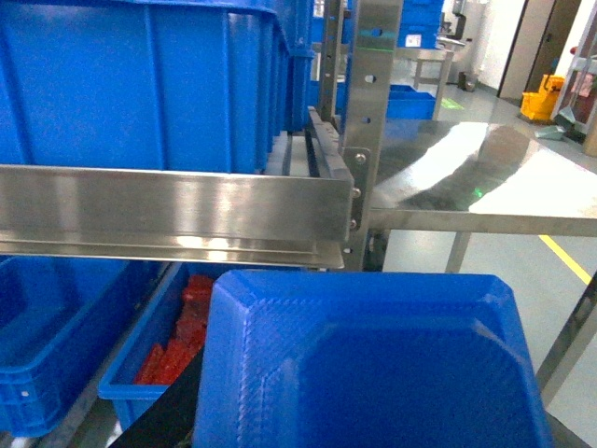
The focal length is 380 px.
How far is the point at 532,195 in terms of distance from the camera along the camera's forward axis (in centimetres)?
71.5

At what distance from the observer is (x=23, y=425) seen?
2.193 ft

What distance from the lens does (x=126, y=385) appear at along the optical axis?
61.3cm

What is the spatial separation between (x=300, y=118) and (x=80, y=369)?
707 mm

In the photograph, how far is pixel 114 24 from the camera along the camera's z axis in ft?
1.032

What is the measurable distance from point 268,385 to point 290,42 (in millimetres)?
792

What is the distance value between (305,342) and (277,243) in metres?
0.358

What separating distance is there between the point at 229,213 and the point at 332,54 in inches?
31.41

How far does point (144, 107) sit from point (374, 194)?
43.0 centimetres

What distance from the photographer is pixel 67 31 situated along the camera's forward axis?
31.8 centimetres

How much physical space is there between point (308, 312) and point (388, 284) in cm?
1.8

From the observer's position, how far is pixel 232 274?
0.078m

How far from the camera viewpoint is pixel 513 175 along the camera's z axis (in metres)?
0.802

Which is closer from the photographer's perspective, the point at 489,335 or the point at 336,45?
the point at 489,335

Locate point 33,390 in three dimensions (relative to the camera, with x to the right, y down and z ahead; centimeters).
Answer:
(-47.4, 27.2, 65.1)

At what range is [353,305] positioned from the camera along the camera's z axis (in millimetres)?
70

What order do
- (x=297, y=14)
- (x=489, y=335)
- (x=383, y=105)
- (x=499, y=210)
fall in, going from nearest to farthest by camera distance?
(x=489, y=335) → (x=383, y=105) → (x=499, y=210) → (x=297, y=14)

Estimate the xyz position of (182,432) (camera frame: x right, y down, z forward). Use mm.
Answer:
(-23, 36, 68)

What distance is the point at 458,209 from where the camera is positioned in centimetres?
64.3

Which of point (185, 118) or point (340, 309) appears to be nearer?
point (340, 309)

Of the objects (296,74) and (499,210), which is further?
(296,74)

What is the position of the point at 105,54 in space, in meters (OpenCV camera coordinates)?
(-0.174, -0.155, 0.325)

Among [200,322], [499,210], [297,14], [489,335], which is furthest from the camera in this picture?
[200,322]
